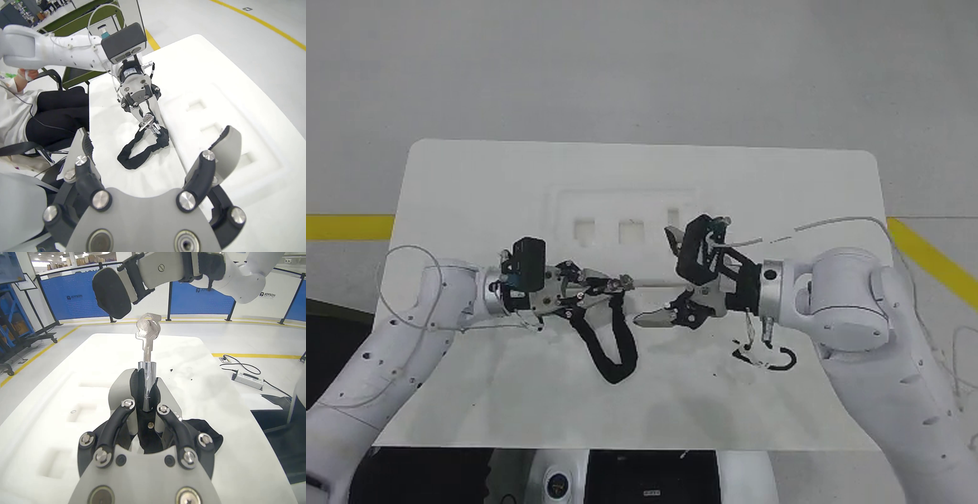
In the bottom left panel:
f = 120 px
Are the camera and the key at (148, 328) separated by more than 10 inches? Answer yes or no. No.
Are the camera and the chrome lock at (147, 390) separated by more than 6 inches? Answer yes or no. No.
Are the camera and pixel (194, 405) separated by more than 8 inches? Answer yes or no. Yes.
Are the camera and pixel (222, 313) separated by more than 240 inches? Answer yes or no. No.
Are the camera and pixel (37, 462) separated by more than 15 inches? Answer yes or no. No.
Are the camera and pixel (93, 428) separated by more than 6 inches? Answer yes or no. Yes.
